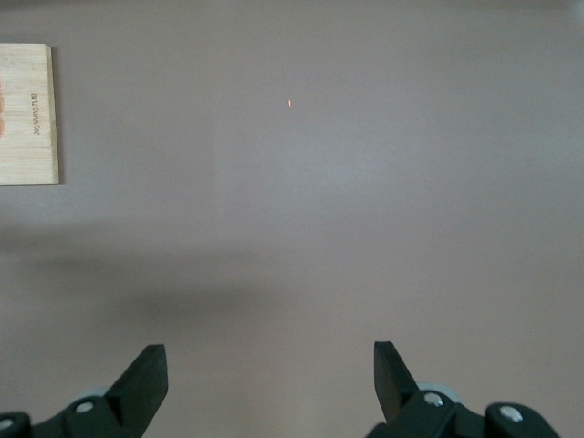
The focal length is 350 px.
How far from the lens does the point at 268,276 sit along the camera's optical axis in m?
0.662

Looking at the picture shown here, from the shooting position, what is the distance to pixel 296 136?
64.7 cm

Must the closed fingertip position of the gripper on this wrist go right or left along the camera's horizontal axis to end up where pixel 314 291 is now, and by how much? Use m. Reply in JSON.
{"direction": "right", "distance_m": 0.049}

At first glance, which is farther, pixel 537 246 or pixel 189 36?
pixel 537 246

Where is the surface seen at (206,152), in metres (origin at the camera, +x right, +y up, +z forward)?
(-0.159, 0.123, 0.643)

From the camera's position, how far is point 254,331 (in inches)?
26.27

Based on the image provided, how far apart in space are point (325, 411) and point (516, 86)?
0.720 m

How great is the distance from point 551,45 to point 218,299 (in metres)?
0.783

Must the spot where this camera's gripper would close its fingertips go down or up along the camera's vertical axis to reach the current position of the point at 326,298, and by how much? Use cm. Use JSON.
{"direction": "down", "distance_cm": 8.9}

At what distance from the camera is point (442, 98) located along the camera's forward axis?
25.69 inches

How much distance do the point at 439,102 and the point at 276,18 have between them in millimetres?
336

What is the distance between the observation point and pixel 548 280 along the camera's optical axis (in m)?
0.683

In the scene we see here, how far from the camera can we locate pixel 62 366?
0.657 m

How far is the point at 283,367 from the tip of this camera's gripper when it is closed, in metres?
0.556

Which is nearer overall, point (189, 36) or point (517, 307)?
point (189, 36)

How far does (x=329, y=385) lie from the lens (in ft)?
2.229

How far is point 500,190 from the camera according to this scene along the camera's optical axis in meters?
0.668

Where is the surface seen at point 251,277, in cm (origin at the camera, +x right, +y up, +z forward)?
(-8.0, -10.7, 66.0)

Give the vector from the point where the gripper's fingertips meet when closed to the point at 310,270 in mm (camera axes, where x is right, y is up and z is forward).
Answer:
(42, -34, 500)

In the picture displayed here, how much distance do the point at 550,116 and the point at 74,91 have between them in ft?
2.891

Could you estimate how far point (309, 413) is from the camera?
26.83 inches

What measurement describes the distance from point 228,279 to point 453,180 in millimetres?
463

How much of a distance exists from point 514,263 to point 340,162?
0.390 meters

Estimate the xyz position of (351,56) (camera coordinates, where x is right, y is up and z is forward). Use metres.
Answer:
(0.105, 0.300, 0.642)

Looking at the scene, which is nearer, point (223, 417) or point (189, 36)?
point (189, 36)
